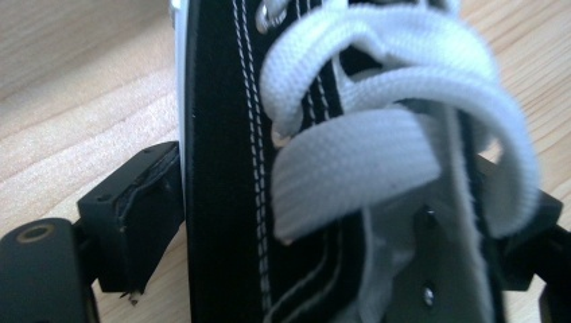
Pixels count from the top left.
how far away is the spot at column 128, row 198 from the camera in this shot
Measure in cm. I'd say 6.8 centimeters.
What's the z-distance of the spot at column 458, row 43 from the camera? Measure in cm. I'd estimate 6.0 centimeters.
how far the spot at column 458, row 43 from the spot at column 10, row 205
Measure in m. About 0.149 meters.
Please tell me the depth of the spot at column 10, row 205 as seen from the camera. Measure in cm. 10.6 centimeters, roughly.
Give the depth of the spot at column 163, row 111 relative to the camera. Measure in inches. It's roughly 4.4 inches from the lens.
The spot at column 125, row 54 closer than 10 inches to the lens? yep
